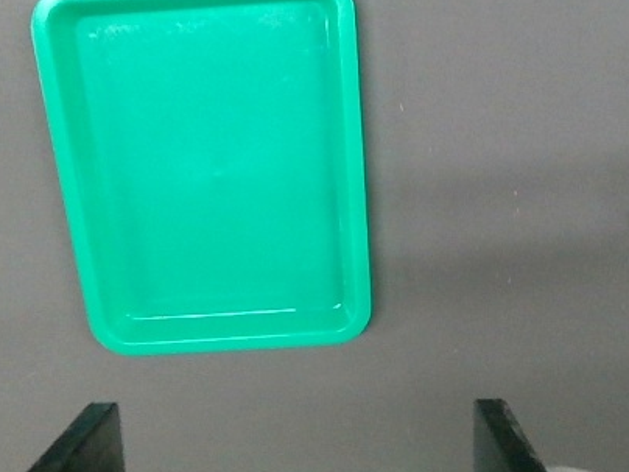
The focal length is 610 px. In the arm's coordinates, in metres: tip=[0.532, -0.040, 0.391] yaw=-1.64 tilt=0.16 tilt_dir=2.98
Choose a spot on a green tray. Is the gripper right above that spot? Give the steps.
Green tray: pixel (203, 95)
Going straight down, the gripper lands at: (332, 173)
Gap right in the picture ≈ -0.111 m
Gap up in the picture ≈ 0.071 m
Picture right, in the arm's axes = (cos(yaw), sin(yaw)) = (cos(-1.64), sin(-1.64)) = (-0.069, -0.998)
Picture up, in the arm's axes = (-sin(yaw), cos(yaw)) = (0.998, -0.069)
Move = gap right · picture right + gap up · picture up = -0.111 · (-0.069, -0.998) + 0.071 · (0.998, -0.069) = (0.079, 0.106) m
New position = tip + move = (0.532, -0.040) + (0.079, 0.106) = (0.611, 0.066) m
Distance to move = √(0.079² + 0.106²) = 0.132 m
Lined up (within 0.02 m)? 0.132 ≥ 0.02, so no
